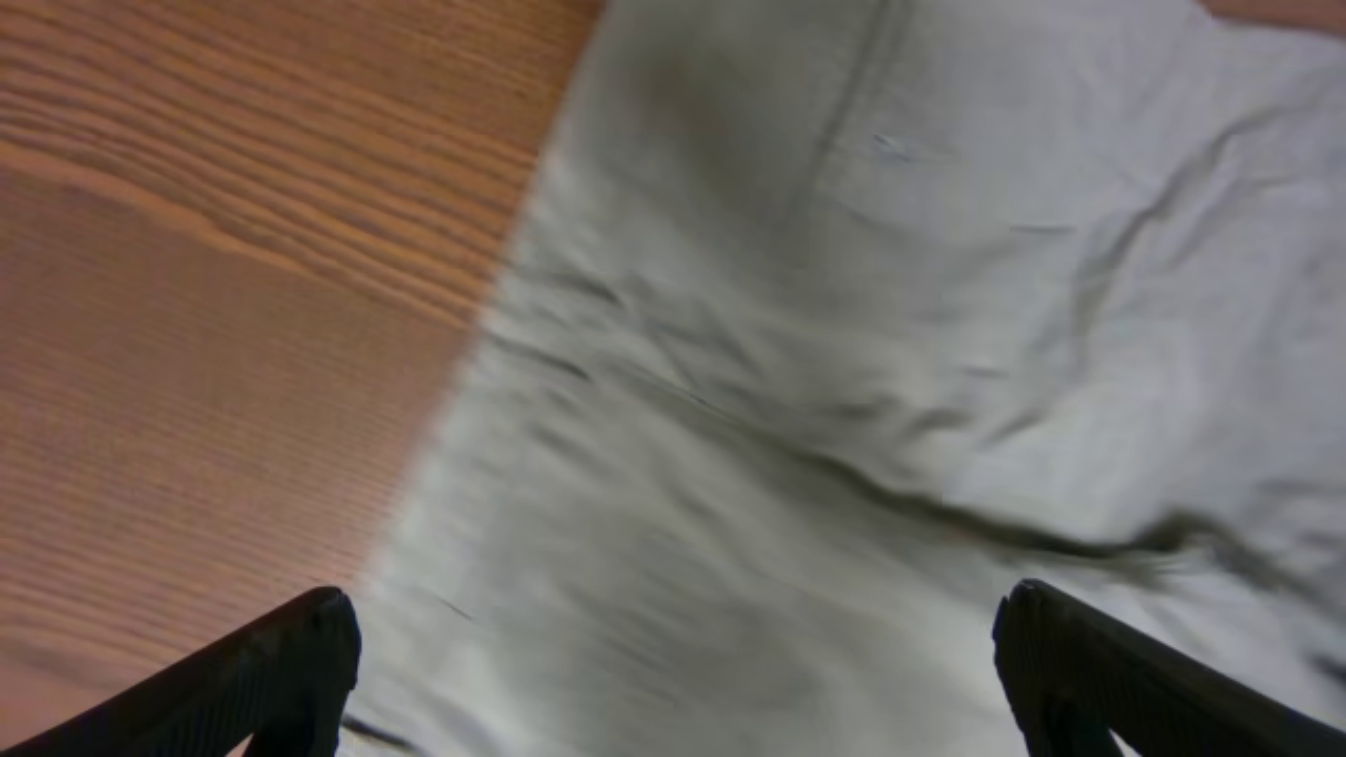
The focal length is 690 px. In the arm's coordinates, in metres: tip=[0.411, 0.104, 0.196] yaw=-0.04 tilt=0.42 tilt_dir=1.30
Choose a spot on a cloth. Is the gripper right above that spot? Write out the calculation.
Cloth: at (909, 358)
Going straight down, the gripper lands at: (627, 432)
Gap right in the picture ≈ 0.128 m
Gap up in the picture ≈ 0.033 m
Picture right, in the arm's axes = (cos(yaw), sin(yaw)) = (cos(-0.04), sin(-0.04)) = (0.999, -0.040)
Picture up, in the arm's axes = (-sin(yaw), cos(yaw)) = (0.040, 0.999)
Move = gap right × picture right + gap up × picture up = 0.128 × (0.999, -0.040) + 0.033 × (0.040, 0.999) = (0.129, 0.028) m
Target = tip + move = (0.411, 0.104) + (0.129, 0.028) = (0.540, 0.132) m
Distance to move = √(0.129² + 0.028²) = 0.132 m
Lined up (within 0.02 m)? 0.132 ≥ 0.02, so no
